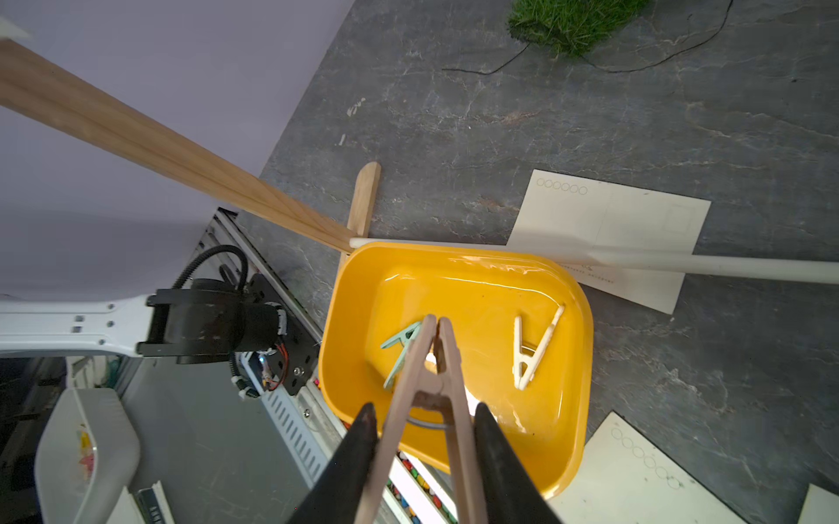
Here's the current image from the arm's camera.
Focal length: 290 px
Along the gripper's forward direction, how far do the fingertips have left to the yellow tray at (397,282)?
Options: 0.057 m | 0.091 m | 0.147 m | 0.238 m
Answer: 0.238 m
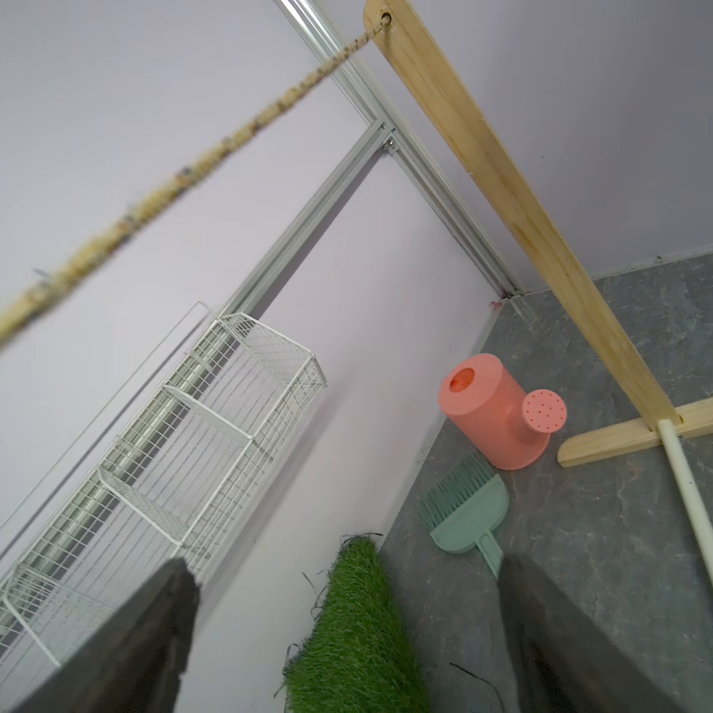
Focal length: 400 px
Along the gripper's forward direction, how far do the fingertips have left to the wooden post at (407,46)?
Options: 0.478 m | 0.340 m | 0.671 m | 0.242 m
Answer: 0.242 m
